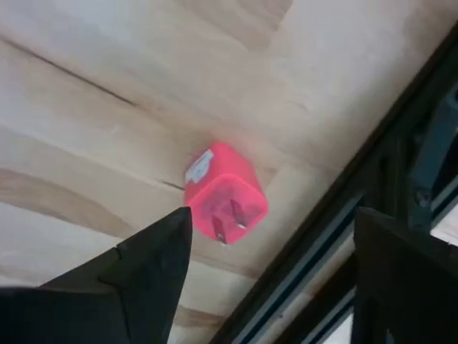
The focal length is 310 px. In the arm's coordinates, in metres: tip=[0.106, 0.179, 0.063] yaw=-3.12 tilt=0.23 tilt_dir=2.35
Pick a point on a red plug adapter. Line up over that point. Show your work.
Red plug adapter: at (225, 200)
Going straight down, the gripper lands at: (246, 131)
Gap right in the image: about -0.016 m
Gap up in the image: about -0.016 m
Image right, in the arm's axes = (cos(yaw), sin(yaw)) = (cos(-3.12), sin(-3.12)) = (-1.000, -0.022)
Image up, in the arm's axes = (-sin(yaw), cos(yaw)) = (0.022, -1.000)
Move = gap right * image right + gap up * image up = -0.016 * (-1.000, -0.022) + (-0.016) * (0.022, -1.000) = (0.016, 0.016) m
Goal = tip + move = (0.106, 0.179) + (0.016, 0.016) = (0.122, 0.195) m
Length of the move = sqrt(0.016^2 + 0.016^2) = 0.023 m
Lined up already (within 0.02 m)? 0.023 >= 0.02, so no
